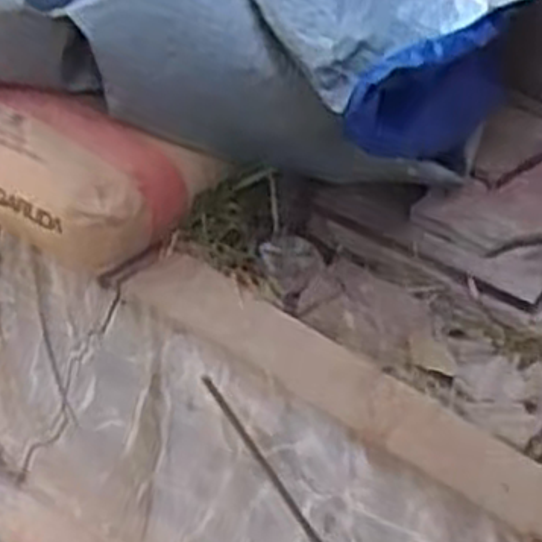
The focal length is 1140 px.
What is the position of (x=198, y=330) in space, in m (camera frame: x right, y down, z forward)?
(-0.092, 0.076, 1.456)

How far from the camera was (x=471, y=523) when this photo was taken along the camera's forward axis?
131.1 cm

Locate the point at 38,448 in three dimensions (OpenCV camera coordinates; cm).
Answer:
(-35.9, 27.6, 177.9)

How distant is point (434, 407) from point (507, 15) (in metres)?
0.552

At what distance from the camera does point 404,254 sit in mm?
1703

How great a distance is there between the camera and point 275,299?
1559 mm

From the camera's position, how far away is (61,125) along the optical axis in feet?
5.051

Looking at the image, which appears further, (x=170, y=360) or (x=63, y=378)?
(x=63, y=378)

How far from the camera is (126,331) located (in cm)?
153.0

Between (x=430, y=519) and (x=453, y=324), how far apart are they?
1.197 ft

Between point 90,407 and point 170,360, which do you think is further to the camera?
point 90,407

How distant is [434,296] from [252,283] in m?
0.275

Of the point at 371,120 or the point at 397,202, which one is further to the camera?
the point at 397,202

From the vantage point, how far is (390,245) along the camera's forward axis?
1.715 meters

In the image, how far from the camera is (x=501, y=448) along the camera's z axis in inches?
54.32

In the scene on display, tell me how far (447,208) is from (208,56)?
1.431ft

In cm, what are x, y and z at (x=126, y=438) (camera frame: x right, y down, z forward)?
(-20.6, 23.9, 163.6)

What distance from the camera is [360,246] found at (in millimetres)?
1737

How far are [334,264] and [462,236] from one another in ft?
0.643

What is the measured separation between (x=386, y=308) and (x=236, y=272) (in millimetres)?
235

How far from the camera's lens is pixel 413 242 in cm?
169.9
